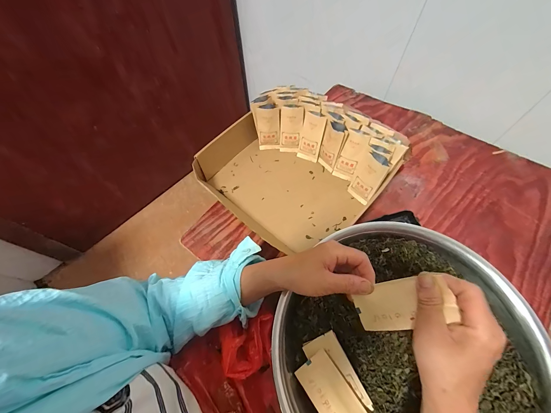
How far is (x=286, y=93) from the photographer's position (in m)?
0.54

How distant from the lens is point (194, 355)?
362mm

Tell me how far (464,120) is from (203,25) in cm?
90.6

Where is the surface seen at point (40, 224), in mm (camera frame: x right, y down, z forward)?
(-779, 61, 806)

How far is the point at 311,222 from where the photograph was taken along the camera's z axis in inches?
19.90

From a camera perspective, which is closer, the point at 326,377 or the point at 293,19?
the point at 326,377

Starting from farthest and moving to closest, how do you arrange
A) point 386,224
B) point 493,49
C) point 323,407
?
point 493,49 > point 386,224 > point 323,407

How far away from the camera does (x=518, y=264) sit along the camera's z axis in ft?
1.45

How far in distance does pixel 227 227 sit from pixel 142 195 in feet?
2.37

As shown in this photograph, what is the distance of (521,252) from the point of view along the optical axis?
45.0 cm

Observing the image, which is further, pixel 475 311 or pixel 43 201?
pixel 43 201

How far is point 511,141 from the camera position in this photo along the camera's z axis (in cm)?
61.3

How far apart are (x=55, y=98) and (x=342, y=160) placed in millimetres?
788

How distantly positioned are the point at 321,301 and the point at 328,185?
10.30 inches

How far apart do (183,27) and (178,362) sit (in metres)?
1.02

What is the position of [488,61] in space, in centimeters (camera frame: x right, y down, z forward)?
(45.0, -30.7, 51.3)

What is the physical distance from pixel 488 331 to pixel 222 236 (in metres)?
0.41

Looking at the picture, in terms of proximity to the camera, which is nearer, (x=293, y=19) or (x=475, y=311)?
(x=475, y=311)

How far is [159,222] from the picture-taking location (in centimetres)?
109.1

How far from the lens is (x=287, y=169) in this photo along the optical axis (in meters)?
0.57

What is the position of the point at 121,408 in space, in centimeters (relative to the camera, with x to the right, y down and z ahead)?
(-13.6, 17.8, 21.4)

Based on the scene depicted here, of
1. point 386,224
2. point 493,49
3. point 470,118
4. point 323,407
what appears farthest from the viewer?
point 470,118

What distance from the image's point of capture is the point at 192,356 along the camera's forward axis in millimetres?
362
